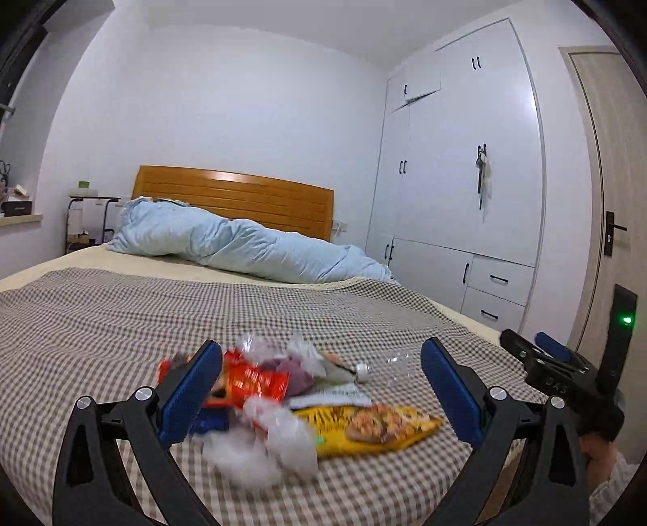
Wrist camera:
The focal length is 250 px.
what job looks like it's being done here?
picking up trash off a bed

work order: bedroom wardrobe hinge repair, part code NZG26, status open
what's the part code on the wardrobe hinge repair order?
NZG26

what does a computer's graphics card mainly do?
renders images for the display

hey which is further back, the blue duvet located at (243, 251) or the red wrapper located at (255, 380)
Reply in plain English.
The blue duvet, it's more distant.

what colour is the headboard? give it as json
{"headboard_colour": "brown"}

How far from the red wrapper located at (255, 380) is the blue duvet located at (243, 251) in centimetres? Reply in plain English.
About 79.7 cm, straight-line.

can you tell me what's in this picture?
a gripper with blue-padded jaws is held over a pile of wrappers, plastic bags and a clear bottle on a bed, with white cupboards and a door behind it.

Find the distance between the spot at (318, 258) and the camera. (in centimetres) Reply in plain English.
It's 106.0 cm away.

